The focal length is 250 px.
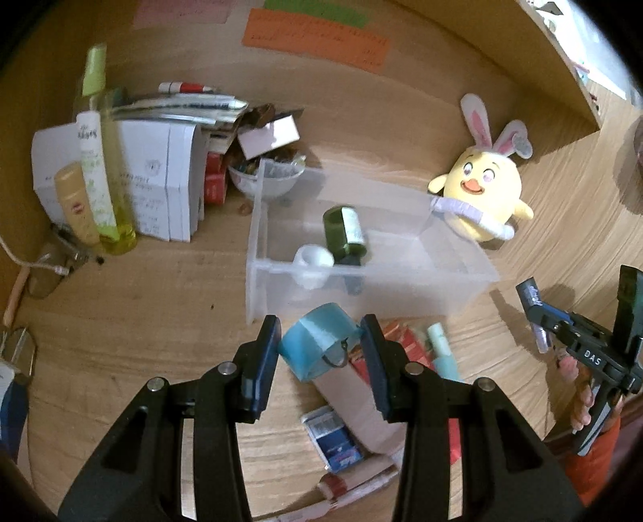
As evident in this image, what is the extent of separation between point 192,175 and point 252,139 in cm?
9.9

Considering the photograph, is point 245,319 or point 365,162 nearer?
point 245,319

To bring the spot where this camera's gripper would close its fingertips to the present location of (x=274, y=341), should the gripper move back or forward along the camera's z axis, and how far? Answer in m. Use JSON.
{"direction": "back", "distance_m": 0.030}

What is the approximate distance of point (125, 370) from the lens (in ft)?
0.447

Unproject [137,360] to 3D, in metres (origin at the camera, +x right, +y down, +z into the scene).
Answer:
(-0.149, 0.082, 0.147)

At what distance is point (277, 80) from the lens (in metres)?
0.280

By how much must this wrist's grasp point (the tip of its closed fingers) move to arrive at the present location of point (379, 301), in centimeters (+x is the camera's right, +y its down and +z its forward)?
(5.1, 0.2, 8.1)

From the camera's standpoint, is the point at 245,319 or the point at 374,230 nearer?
the point at 245,319

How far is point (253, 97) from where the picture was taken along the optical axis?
290 millimetres

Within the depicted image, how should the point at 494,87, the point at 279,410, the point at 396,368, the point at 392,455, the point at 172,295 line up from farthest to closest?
the point at 494,87 > the point at 172,295 > the point at 279,410 > the point at 392,455 > the point at 396,368

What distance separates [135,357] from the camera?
14.7 centimetres

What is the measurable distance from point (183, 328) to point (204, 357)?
3.4cm

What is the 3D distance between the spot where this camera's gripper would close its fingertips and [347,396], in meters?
0.072

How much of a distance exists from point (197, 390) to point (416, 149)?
0.477 m

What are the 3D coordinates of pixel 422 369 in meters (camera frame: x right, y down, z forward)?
(0.035, 0.038, 0.075)

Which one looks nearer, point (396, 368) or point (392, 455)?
point (396, 368)

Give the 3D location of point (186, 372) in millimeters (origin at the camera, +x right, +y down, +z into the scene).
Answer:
(-104, 88, 156)

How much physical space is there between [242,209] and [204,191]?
0.058 meters

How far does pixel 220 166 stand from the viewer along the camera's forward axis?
0.267 meters

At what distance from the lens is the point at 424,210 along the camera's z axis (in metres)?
0.343

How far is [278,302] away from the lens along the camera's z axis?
0.189 metres

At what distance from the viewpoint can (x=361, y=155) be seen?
400 mm

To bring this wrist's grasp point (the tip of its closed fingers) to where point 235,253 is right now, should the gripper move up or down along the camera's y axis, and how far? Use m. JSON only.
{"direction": "up", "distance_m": 0.041}

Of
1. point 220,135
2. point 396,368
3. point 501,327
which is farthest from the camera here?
point 501,327

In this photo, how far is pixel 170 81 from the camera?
0.231 meters

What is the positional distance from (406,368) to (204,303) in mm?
187

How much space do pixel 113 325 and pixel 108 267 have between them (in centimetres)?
7.6
